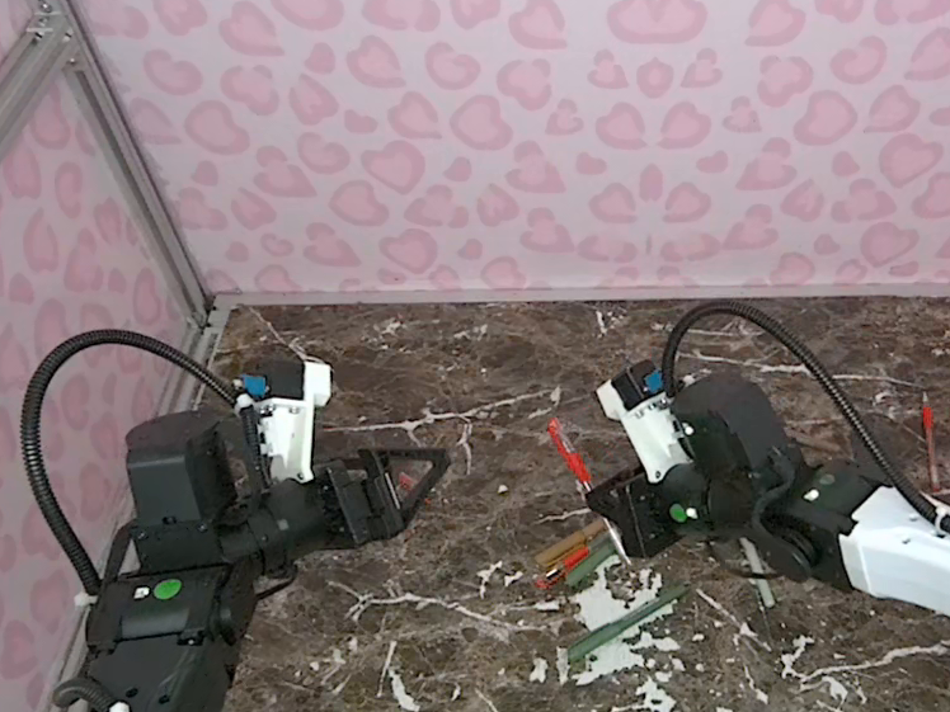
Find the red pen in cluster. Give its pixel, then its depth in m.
(551, 576), 0.972 m
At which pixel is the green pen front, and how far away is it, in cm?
(675, 594), 96.0 cm
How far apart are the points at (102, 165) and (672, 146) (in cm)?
64.4
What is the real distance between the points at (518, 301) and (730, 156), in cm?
32.6
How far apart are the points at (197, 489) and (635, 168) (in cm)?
67.9
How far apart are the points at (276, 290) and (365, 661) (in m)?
0.56
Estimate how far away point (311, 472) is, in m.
0.68
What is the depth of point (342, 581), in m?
0.98
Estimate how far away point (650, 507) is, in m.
0.76
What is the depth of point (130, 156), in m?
1.07
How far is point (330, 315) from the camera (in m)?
1.22
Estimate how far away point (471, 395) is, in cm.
113.7
